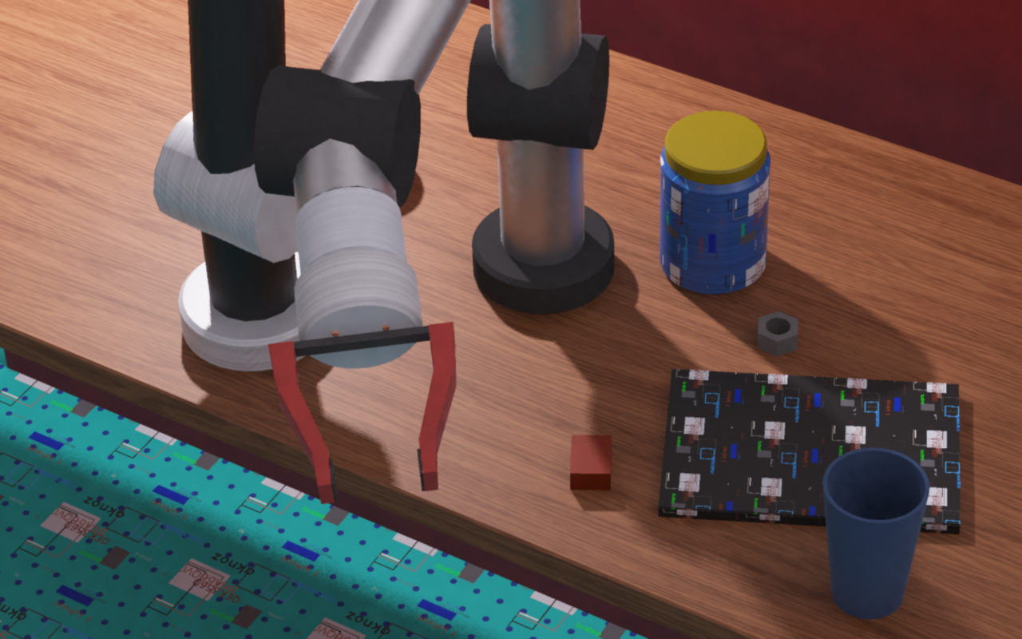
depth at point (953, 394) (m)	2.3
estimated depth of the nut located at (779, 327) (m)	2.3
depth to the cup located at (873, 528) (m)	2.0
